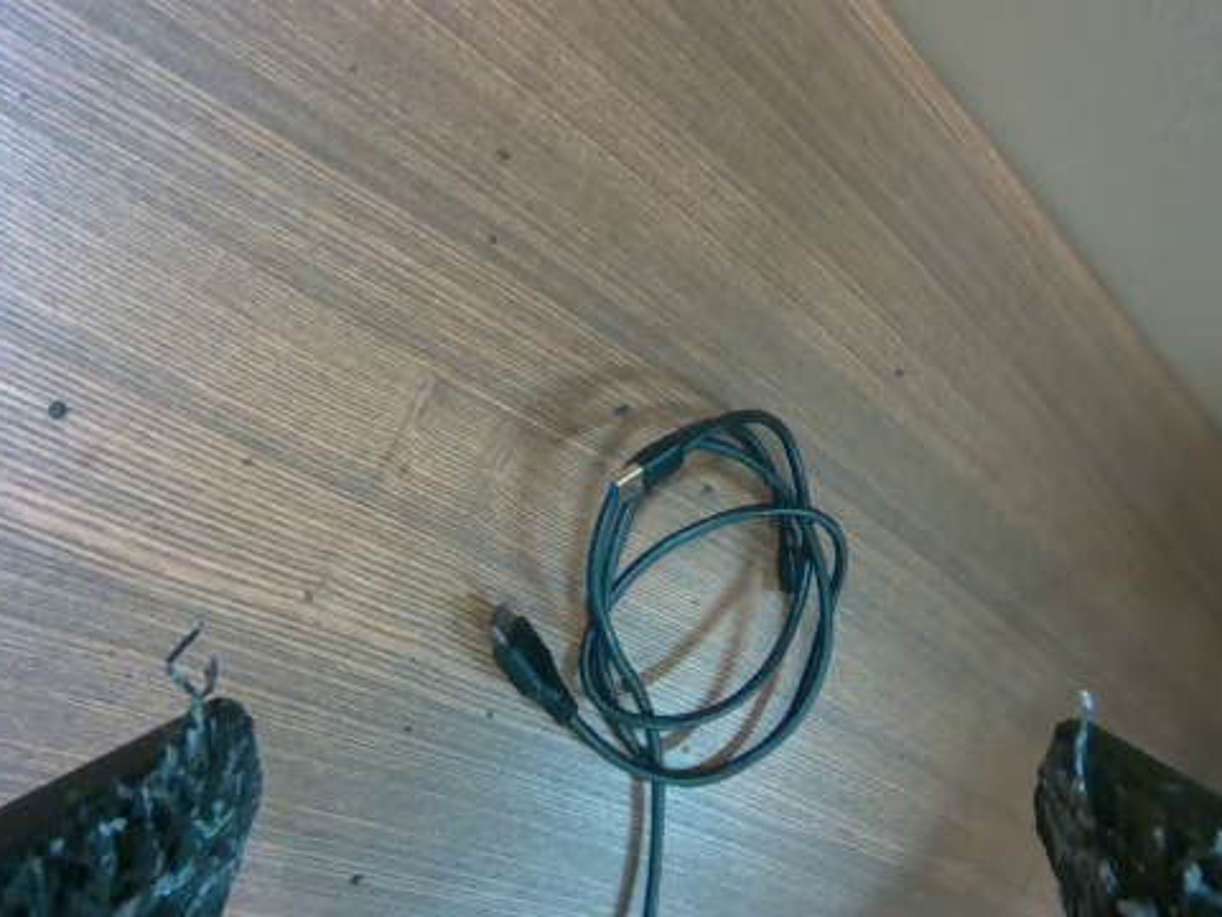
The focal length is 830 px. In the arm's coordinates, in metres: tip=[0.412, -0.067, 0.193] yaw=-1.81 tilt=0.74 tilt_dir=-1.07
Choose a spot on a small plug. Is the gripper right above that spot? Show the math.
Small plug: pixel (520, 650)
Where the gripper would land: (300, 565)
Error right in the picture ≈ 0.076 m
Error up in the picture ≈ -0.035 m
Picture right, in the arm's axes = (cos(yaw), sin(yaw)) = (cos(-1.81), sin(-1.81)) = (-0.237, -0.972)
Picture up, in the arm's axes = (-sin(yaw), cos(yaw)) = (0.972, -0.237)
Move = error right × picture right + error up × picture up = 0.076 × (-0.237, -0.972) + (-0.035) × (0.972, -0.237) = (-0.052, -0.066) m
Target = tip + move = (0.412, -0.067) + (-0.052, -0.066) = (0.360, -0.133) m
Length of the move = √((-0.052)² + (-0.066)²) = 0.084 m
Lined up (within 0.02 m)? 0.084 ≥ 0.02, so no
